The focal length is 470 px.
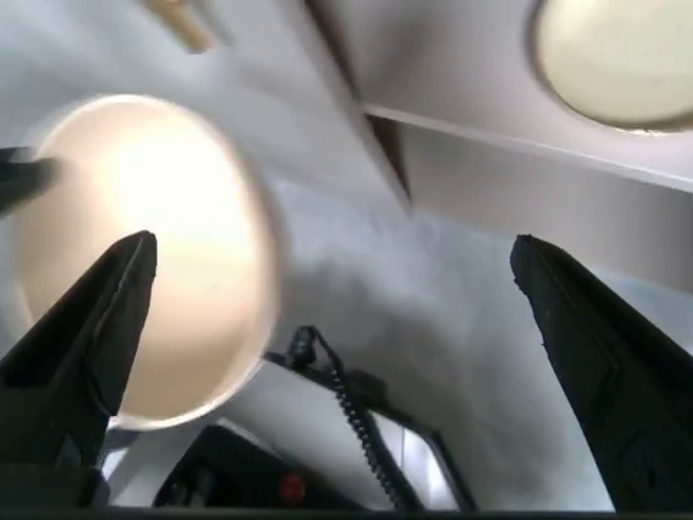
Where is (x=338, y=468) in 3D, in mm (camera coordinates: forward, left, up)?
(531, 10, -235)

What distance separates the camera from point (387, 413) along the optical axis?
520 millimetres

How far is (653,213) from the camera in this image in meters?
0.54

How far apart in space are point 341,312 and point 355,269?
75 mm

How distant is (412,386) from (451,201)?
296mm

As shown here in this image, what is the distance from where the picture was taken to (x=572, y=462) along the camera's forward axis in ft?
2.17

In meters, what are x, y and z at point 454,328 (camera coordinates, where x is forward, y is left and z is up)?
(0.728, -0.160, -0.103)

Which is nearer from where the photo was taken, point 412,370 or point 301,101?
point 301,101

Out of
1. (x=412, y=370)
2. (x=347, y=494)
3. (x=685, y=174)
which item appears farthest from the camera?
(x=412, y=370)

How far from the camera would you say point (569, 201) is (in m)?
0.57

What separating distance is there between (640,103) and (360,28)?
20.3cm

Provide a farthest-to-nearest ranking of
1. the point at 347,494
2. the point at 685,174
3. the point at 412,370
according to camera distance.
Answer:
the point at 412,370
the point at 347,494
the point at 685,174

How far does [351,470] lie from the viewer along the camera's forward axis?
52.0 centimetres

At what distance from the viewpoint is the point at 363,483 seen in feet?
1.68

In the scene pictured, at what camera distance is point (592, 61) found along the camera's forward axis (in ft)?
1.07

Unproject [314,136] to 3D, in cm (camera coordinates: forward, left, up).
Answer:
(43.5, 3.1, 11.5)

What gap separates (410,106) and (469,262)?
0.42m

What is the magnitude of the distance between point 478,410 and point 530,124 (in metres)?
0.49

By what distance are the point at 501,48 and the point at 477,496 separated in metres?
0.60

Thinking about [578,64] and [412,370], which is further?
[412,370]

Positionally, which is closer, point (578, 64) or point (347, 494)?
point (578, 64)

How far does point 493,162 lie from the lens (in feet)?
1.96

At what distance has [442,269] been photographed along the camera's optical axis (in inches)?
29.33
